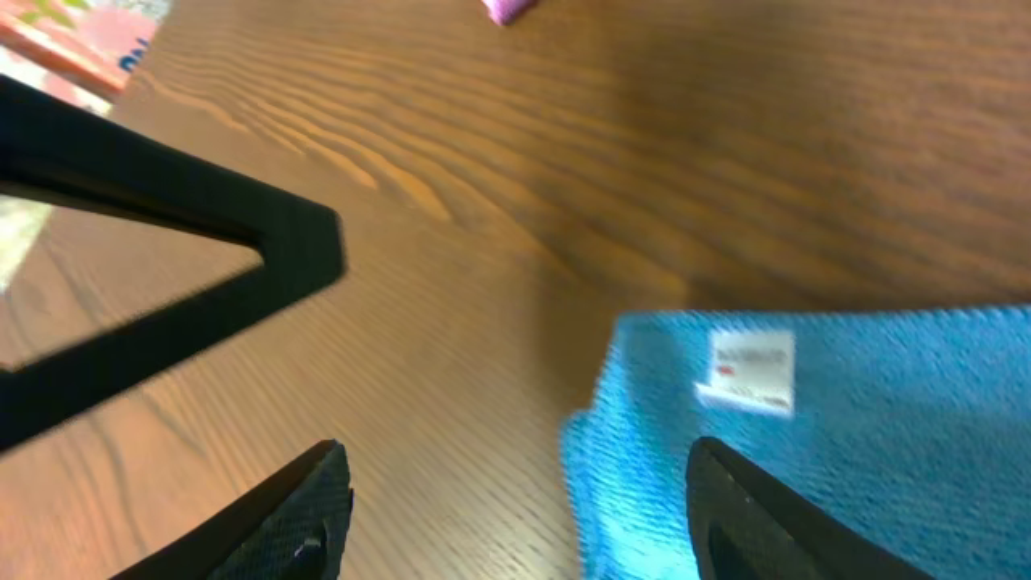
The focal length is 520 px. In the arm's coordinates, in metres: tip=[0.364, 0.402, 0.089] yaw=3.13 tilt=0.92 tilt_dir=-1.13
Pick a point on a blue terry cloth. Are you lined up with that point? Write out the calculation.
Blue terry cloth: at (899, 448)
Spot straight below the gripper: (623, 484)
Gap right in the image ~ 0.068 m
Gap up in the image ~ 0.009 m
Image right, in the arm's axes = (cos(yaw), sin(yaw)) = (cos(3.13), sin(3.13)) = (-1.000, 0.012)
Image up, in the arm's axes = (-sin(yaw), cos(yaw)) = (-0.012, -1.000)
Move = gap right * image right + gap up * image up = 0.068 * (-1.000, 0.012) + 0.009 * (-0.012, -1.000) = (-0.068, -0.008) m
Goal = tip + move = (0.364, 0.402) + (-0.068, -0.008) = (0.296, 0.394) m
Distance to move = sqrt((-0.068)**2 + (-0.008)**2) = 0.068 m
Lined up (within 0.02 m)? 0.068 >= 0.02, so no
